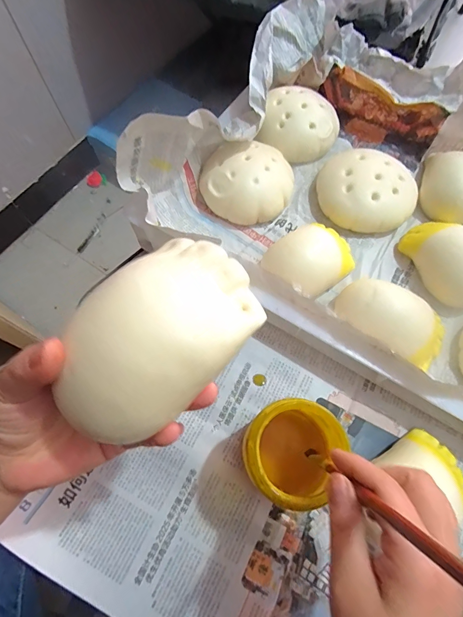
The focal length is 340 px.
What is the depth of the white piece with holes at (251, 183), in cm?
44.6
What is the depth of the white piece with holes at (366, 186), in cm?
44.7
